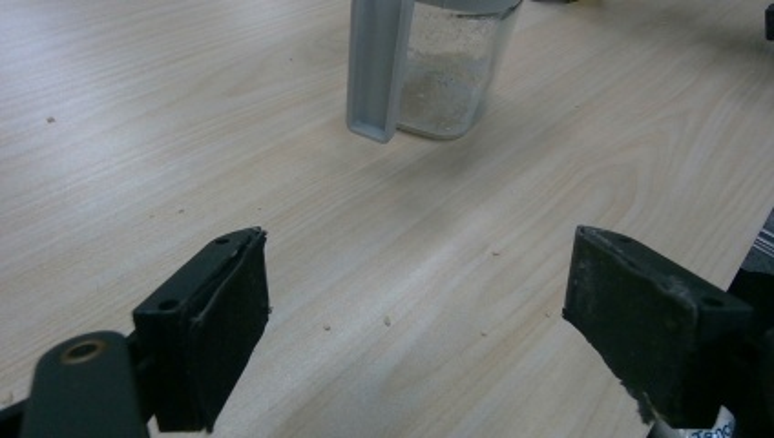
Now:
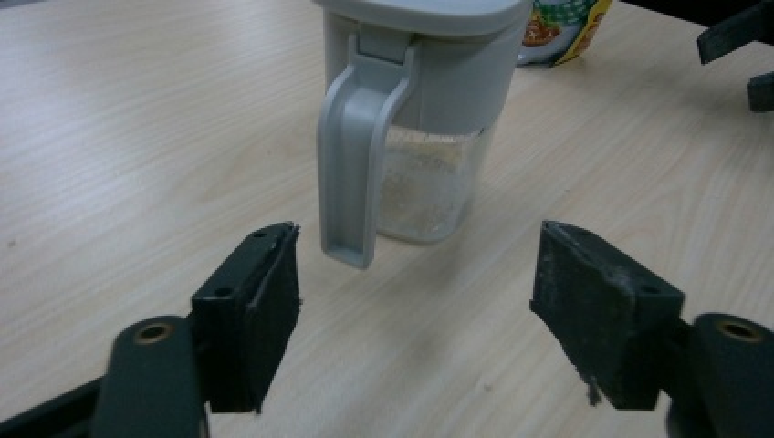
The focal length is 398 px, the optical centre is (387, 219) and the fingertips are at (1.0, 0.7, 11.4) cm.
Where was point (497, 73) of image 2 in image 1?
out of view
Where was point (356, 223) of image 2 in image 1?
[381, 99]
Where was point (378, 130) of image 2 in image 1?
[407, 2]
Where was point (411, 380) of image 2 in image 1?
[425, 245]
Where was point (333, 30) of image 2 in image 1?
out of view
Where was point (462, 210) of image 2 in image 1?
[476, 111]
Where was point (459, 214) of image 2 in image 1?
[473, 115]
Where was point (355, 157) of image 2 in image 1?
[386, 20]
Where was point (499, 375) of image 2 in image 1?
[506, 245]
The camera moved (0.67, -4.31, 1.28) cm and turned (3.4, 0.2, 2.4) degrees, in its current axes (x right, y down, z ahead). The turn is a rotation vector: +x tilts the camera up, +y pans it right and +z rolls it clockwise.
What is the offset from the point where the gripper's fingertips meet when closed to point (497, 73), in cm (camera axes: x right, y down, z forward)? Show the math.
In image 1: out of view, so can't triangulate
Depth ≈ 13.8 cm
Right of the camera = (x - centre x) * depth / focal length = (497 - 387) * 13.8 / 398 = 3.8 cm
Down from the camera = (y - centre y) * depth / focal length = (73 - 219) * 13.8 / 398 = -5.1 cm
From the fingertips = (right, down, depth) - fingertips = (3.8, -5.1, 13.8) - (1.0, 0.7, 11.4) = (2.8, -5.8, 2.4) cm
Between the fingers? no
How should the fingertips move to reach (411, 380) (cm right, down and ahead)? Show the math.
In image 1: (425, 245)
Lens distortion: small
Without the rotation = (425, 245) rotated by (-3.4, -0.2, -2.4) degrees = (425, 267)
Disparity in y = 267 - 380 = -113 px
Pixels from centre = 267 - 219 = 48 px
Depth = (focal length * move down - pixels from centre * move ahead) / disparity = (398 * (-4.31) - 48 * 1.28) / (-113) = (-1715.38 - 61.44) / (-113) = -1776.82 / (-113) = 15.7 cm
Right of the camera = (x - centre x) * depth / focal length = (411 - 387) * 15.7 / 398 = 0.9 cm
Down from the camera = (y - centre y) * depth / focal length = (380 - 219) * 15.7 / 398 = 6.4 cm
From the fingertips = (right, down, depth) - fingertips = (0.9, 6.4, 15.7) - (1.0, 0.7, 11.4) = (-0.1, 5.7, 4.3) cm
Between the fingers? no
